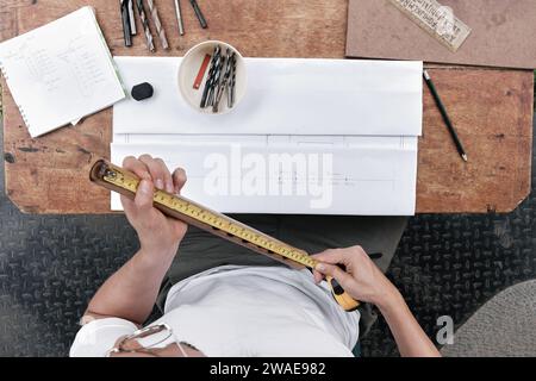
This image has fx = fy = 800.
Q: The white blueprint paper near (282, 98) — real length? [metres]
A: Roughly 0.55 m.
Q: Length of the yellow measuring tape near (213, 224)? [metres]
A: I'd guess 0.48 m.
